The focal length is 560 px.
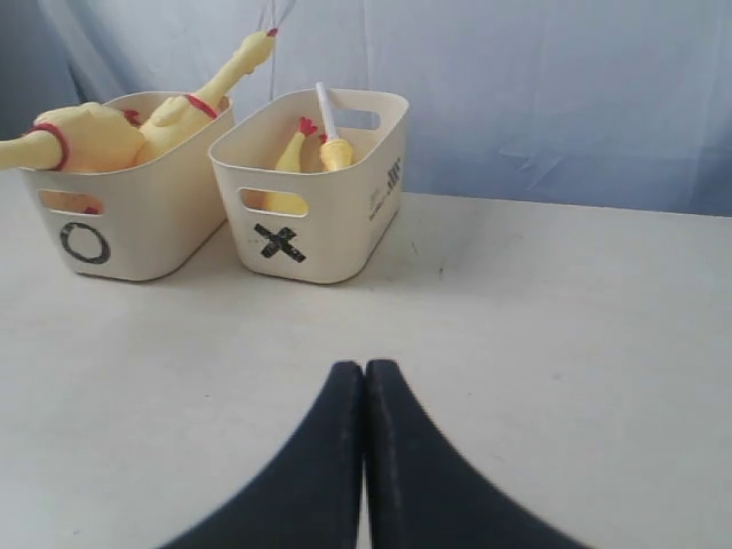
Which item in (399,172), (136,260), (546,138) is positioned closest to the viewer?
(136,260)

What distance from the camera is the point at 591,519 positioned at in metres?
0.394

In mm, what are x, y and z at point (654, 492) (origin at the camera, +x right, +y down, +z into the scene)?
(208, 174, 408)

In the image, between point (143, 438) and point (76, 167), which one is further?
point (76, 167)

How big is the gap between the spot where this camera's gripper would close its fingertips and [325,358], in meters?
0.426

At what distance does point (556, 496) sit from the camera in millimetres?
409

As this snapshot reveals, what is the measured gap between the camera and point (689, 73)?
73.6cm

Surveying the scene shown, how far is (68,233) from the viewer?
0.633 m

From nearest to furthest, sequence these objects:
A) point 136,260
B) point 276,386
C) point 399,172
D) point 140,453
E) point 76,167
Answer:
1. point 140,453
2. point 276,386
3. point 76,167
4. point 136,260
5. point 399,172

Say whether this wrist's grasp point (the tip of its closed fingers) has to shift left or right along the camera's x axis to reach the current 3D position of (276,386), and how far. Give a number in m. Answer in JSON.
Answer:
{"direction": "left", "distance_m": 0.080}

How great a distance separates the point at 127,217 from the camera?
608mm

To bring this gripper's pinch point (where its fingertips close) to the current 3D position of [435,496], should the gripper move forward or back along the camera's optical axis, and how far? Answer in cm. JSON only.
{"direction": "back", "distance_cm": 5.1}

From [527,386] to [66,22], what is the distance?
1059 mm

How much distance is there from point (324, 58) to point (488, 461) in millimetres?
650

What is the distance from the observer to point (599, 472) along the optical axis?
1.387 feet

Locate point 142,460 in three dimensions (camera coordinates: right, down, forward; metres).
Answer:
(-0.178, 0.169, 0.456)

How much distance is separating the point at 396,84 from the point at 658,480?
63.2 centimetres

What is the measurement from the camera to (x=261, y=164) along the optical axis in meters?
0.698

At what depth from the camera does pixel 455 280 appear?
629 mm

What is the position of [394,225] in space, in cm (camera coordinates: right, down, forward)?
(3.9, -3.2, 73.3)

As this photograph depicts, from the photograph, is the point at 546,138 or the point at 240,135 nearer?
the point at 240,135

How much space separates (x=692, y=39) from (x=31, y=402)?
841 millimetres

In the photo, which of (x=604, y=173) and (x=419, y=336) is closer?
(x=419, y=336)

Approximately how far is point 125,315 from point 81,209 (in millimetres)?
124

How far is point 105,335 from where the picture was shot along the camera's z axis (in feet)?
1.921

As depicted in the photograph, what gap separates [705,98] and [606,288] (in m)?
0.337

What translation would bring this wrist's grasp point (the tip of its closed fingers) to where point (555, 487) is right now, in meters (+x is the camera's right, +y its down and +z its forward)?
(0.140, 0.142, 0.295)
